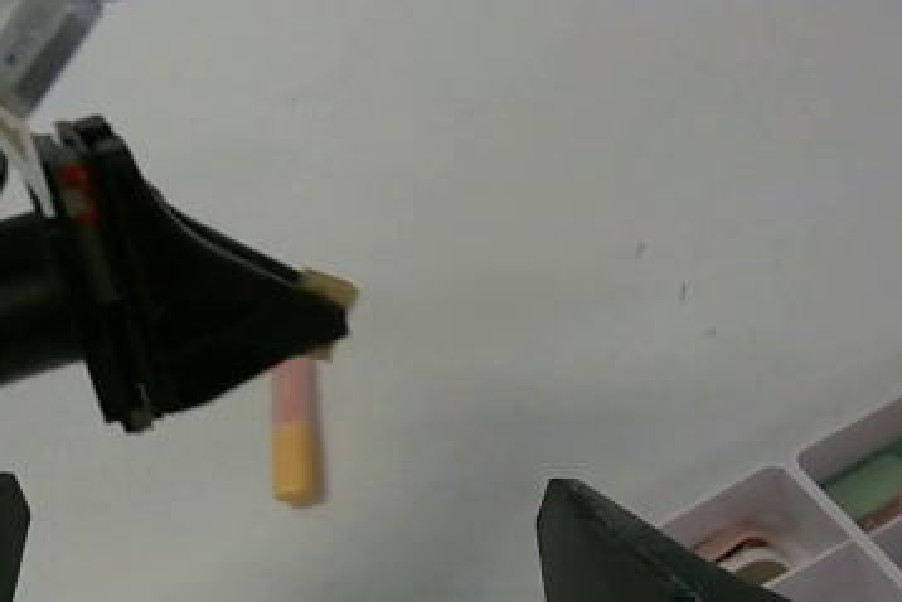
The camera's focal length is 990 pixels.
> Does the end effector need a leftward or rightward shift to align with the white divided tray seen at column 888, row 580?
right
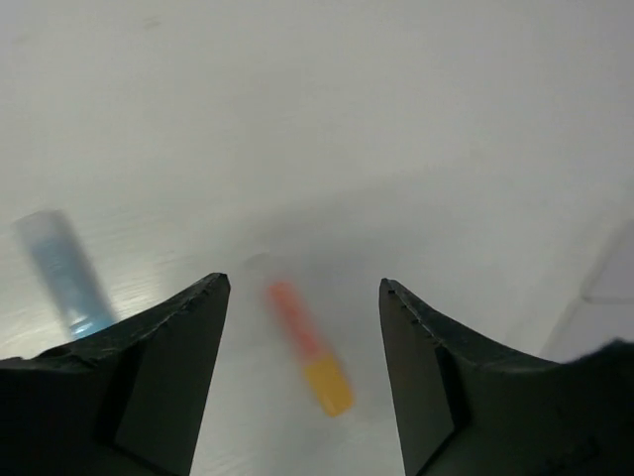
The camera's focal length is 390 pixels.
> Does the end effector need a leftward or rightward shift to align with the blue marker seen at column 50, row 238?
left
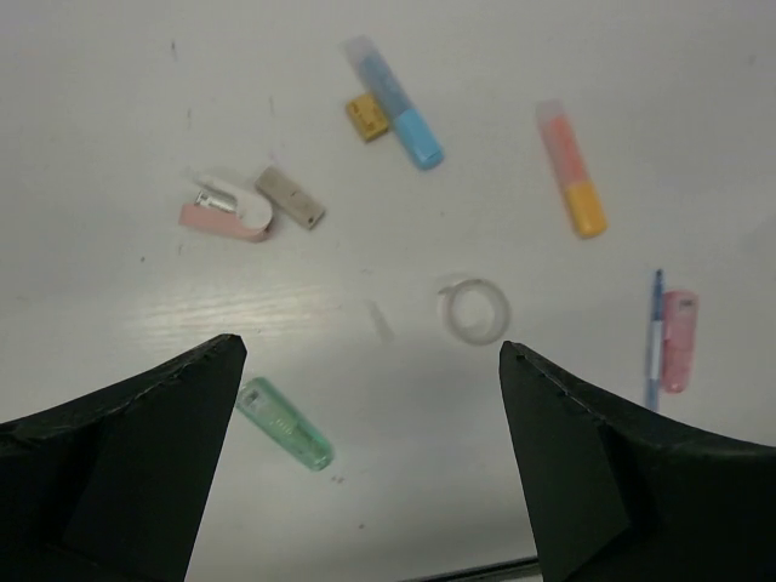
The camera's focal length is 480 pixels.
> Does the end effector need a leftward or rightward shift to align with the pink marker seen at column 680, row 303?
right
